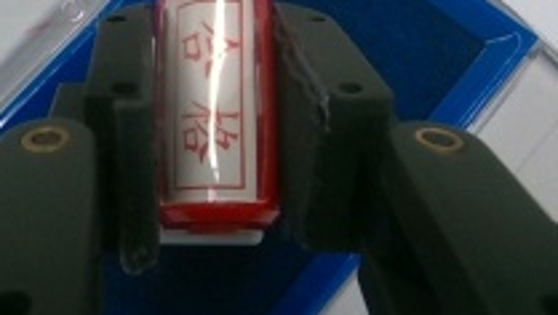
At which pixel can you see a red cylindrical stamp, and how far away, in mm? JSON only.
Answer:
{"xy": [214, 100], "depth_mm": 101}

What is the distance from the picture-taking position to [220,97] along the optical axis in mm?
101

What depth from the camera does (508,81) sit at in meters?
0.145

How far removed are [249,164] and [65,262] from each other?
48 millimetres

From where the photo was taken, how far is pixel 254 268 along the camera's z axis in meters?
0.129

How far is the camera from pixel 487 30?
146 mm

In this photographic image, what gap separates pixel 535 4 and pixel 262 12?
3.45 inches

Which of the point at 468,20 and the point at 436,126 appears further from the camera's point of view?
the point at 468,20

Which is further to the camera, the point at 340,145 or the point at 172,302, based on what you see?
the point at 172,302

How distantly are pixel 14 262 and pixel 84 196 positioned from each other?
13mm

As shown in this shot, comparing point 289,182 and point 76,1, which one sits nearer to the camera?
point 289,182

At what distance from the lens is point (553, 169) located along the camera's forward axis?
0.159m

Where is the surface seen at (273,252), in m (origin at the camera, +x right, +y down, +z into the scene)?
(-0.002, 0.021, 0.130)

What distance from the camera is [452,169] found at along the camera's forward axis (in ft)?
0.258

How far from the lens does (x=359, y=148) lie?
0.088m

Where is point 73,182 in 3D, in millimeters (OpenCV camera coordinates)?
(-25, 3, 68)

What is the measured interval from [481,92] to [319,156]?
69 millimetres

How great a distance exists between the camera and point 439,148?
8.3cm
